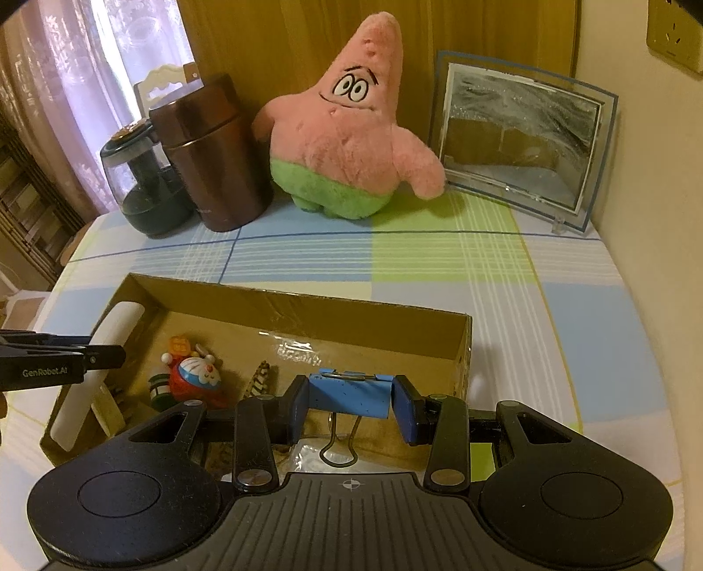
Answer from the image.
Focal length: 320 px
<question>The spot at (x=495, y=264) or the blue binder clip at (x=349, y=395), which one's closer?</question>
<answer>The blue binder clip at (x=349, y=395).</answer>
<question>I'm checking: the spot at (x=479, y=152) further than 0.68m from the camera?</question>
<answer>Nope.</answer>
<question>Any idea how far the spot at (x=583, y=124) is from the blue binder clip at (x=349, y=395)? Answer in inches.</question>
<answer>14.2in.</answer>
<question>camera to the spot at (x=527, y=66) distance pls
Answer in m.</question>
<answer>0.252m.</answer>
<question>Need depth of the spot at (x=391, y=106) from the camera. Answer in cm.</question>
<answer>30.9cm.</answer>
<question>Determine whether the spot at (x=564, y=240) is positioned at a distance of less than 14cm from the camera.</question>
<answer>Nope.</answer>
